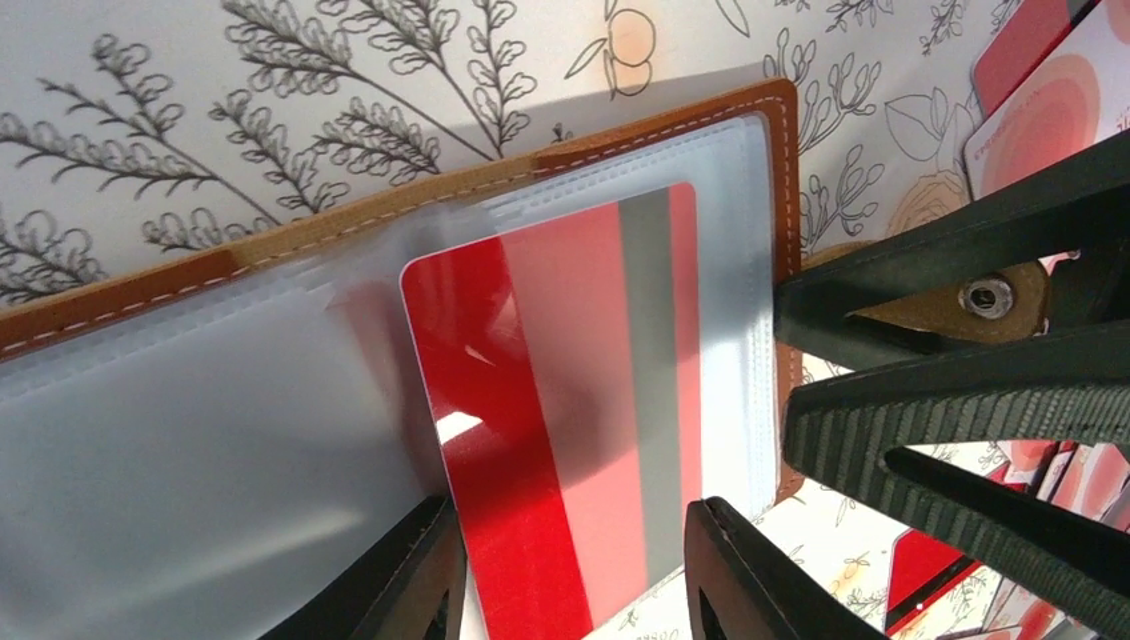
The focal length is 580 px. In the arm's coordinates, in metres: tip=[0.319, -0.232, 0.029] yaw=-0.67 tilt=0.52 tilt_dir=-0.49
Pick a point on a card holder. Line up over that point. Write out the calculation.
Card holder: pixel (217, 432)
Spot straight below the gripper: (549, 492)
Error right in the picture ≈ -0.048 m
Error up in the picture ≈ 0.025 m
Picture right, in the arm's axes = (cos(yaw), sin(yaw)) = (cos(-0.67), sin(-0.67)) = (0.784, -0.621)
Picture up, in the arm's axes = (-sin(yaw), cos(yaw)) = (0.621, 0.784)
Move = error right × picture right + error up × picture up = -0.048 × (0.784, -0.621) + 0.025 × (0.621, 0.784) = (-0.022, 0.049) m
Goal = tip + move = (0.319, -0.232) + (-0.022, 0.049) = (0.297, -0.183) m
Length of the move = √((-0.022)² + 0.049²) = 0.054 m
Lined up before the move (within 0.02 m)? 0.054 ≥ 0.02, so no
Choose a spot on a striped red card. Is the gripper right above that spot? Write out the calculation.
Striped red card: pixel (555, 306)
Spot straight below the gripper: (549, 492)
Error right in the picture ≈ 0.003 m
Error up in the picture ≈ 0.034 m
Picture right, in the arm's axes = (cos(yaw), sin(yaw)) = (cos(-0.67), sin(-0.67)) = (0.784, -0.621)
Picture up, in the arm's axes = (-sin(yaw), cos(yaw)) = (0.621, 0.784)
Move = error right × picture right + error up × picture up = 0.003 × (0.784, -0.621) + 0.034 × (0.621, 0.784) = (0.023, 0.025) m
Goal = tip + move = (0.319, -0.232) + (0.023, 0.025) = (0.342, -0.207) m
Length of the move = √(0.023² + 0.025²) = 0.034 m
Lined up (within 0.02 m)? 0.034 ≥ 0.02, so no
